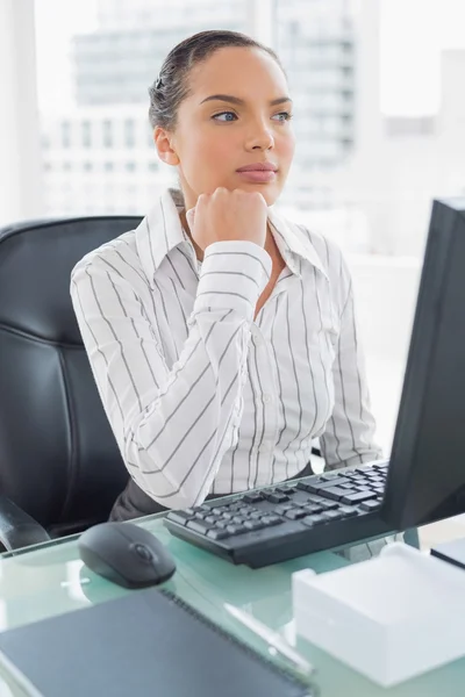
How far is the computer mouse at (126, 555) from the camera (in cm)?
122.2
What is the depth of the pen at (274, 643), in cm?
114.8
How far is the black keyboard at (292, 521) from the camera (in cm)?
126.9
